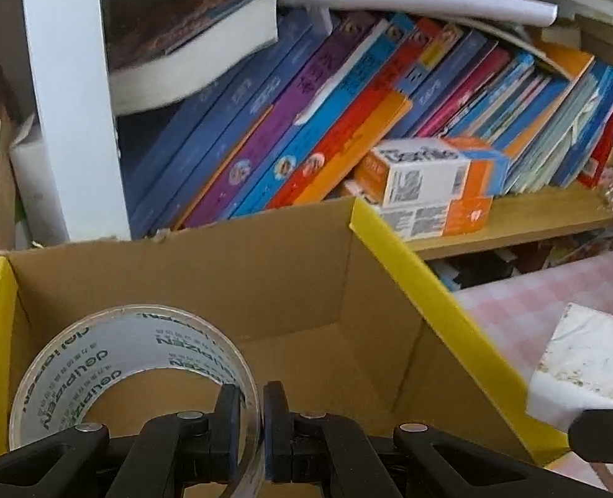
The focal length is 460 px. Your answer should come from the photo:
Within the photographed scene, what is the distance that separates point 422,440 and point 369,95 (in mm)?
350

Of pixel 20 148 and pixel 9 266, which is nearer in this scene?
pixel 9 266

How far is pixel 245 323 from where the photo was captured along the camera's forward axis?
13.40 inches

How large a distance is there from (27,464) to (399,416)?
272 millimetres

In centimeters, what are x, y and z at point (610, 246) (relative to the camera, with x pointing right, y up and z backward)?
(44.8, 1.2, -57.4)

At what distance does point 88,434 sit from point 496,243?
446 mm

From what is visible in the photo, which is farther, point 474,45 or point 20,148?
point 474,45

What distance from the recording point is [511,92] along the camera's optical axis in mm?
440

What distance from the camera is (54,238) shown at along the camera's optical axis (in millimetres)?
336

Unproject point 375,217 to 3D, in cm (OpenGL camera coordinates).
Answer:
(4.5, 2.1, -29.8)

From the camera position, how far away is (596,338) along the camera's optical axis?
13.6 cm

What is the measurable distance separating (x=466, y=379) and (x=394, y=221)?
0.645 ft

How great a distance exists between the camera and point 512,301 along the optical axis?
430 mm

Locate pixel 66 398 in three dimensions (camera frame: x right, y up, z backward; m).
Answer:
(-0.086, -0.053, -0.144)

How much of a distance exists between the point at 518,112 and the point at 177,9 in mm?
367

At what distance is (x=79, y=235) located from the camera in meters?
0.262

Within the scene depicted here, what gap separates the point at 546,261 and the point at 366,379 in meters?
0.455

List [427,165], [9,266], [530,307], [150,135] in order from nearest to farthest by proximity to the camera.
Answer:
1. [9,266]
2. [150,135]
3. [427,165]
4. [530,307]

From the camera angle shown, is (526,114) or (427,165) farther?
(526,114)

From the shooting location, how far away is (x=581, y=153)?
0.555 metres

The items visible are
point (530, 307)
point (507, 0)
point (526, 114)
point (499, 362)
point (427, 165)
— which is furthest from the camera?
point (526, 114)

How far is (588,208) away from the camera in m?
0.541

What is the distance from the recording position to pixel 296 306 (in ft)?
1.149
